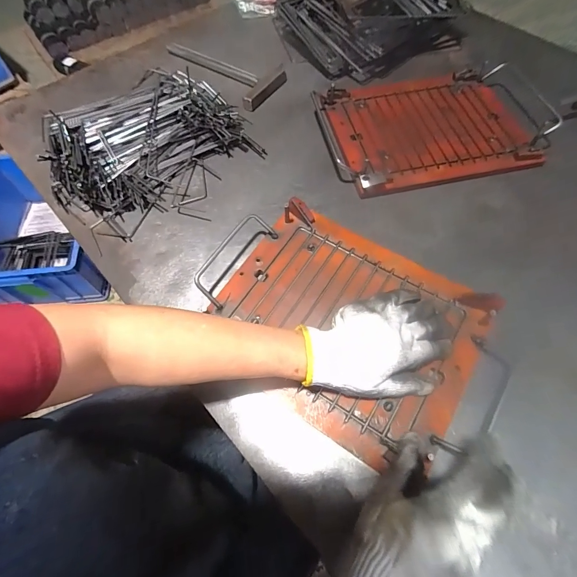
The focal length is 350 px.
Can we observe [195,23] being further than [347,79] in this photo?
Yes

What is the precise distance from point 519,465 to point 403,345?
0.585ft

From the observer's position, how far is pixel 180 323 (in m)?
0.303

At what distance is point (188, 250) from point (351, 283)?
23.5 cm

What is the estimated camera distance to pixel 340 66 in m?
0.647

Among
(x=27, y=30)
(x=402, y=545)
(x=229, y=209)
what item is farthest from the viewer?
(x=27, y=30)

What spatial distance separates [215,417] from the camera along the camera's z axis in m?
0.400

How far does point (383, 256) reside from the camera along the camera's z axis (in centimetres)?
46.3

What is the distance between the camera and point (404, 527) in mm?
266

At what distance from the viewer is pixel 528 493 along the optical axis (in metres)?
0.351

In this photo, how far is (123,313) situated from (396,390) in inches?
10.87

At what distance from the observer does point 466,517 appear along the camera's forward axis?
26.5cm

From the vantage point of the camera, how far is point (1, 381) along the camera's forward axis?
21.2cm

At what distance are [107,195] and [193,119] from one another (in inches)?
7.04

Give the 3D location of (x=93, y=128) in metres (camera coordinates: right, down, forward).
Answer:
(-0.307, -0.252, 0.546)

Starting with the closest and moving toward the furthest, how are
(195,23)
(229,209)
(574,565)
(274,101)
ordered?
(574,565), (229,209), (274,101), (195,23)

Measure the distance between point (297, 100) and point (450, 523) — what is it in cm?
64.6

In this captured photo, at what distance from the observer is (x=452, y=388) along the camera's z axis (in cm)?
38.9

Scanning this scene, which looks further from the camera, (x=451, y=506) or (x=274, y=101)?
(x=274, y=101)

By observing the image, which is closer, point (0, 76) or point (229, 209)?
point (229, 209)

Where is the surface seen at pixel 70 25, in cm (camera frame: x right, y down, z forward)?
(-109.6, -132.3, 174.6)

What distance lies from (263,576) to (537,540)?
296mm

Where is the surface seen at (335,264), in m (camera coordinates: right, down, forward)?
(0.063, -0.032, 0.463)
